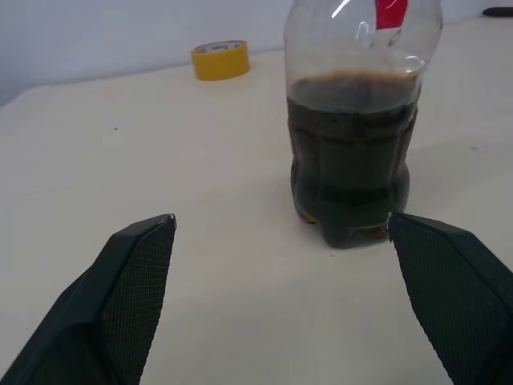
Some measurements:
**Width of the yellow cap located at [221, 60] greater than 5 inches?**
No

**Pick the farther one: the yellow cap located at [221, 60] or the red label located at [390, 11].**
The yellow cap.

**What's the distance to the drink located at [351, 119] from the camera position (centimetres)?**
It's about 13.6 centimetres away.

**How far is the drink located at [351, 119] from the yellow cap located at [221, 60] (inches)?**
Roughly 13.9 inches.

